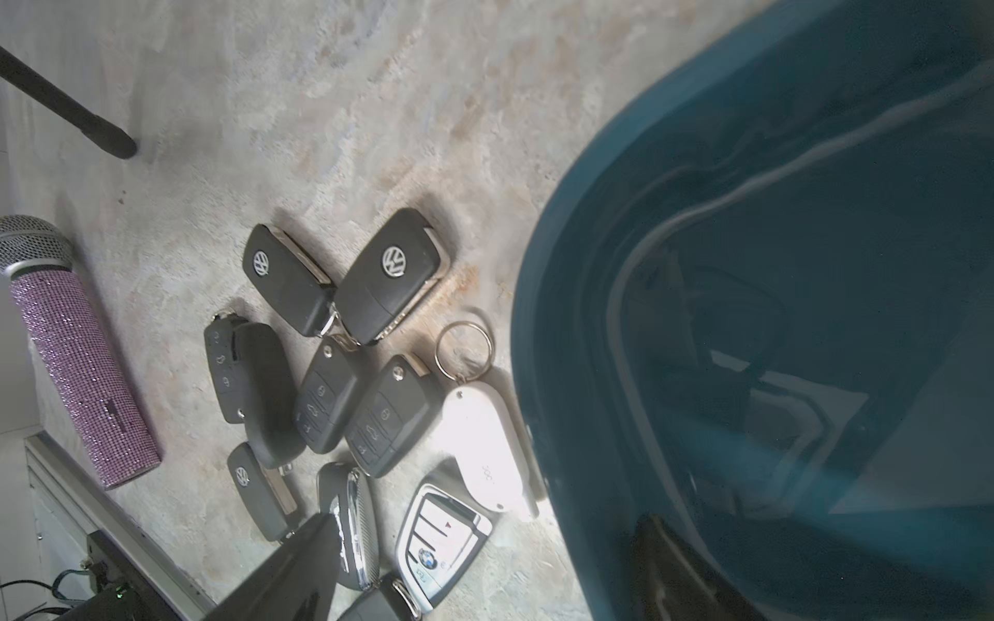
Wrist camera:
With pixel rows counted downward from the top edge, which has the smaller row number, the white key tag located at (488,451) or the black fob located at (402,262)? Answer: The black fob.
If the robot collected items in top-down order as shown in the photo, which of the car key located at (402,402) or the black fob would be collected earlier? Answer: The black fob.
